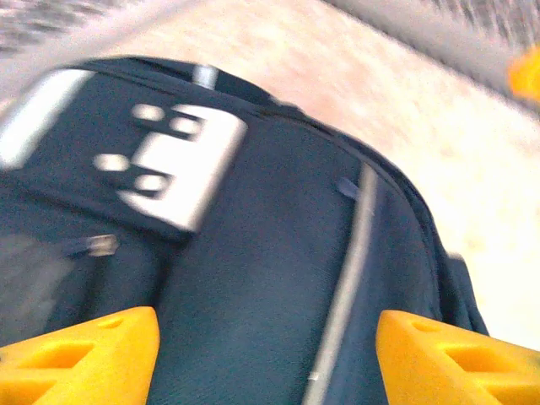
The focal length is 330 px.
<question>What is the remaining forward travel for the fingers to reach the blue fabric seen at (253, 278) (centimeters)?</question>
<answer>~10.7 cm</answer>
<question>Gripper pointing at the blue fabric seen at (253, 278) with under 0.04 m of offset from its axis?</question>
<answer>No</answer>
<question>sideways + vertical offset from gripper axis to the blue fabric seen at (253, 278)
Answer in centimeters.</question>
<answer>0.9 cm to the left, 6.9 cm down</answer>
